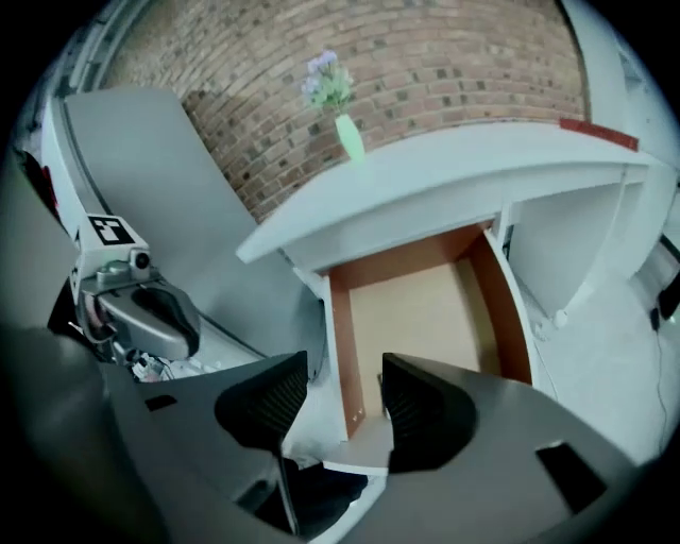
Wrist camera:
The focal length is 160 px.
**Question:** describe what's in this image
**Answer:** A wrist-camera view of a gripper over a white desk with an open, empty-looking drawer, a vase of flowers on top, a brick-patterned wall behind and another robot gripper at left.

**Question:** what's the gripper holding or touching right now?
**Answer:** The jaws are open with nothing clearly held between them, though they're close to the front of the drawer.

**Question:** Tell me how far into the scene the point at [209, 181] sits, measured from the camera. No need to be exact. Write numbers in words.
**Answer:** Fifty centimetres

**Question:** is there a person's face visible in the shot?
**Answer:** No, no face in view.

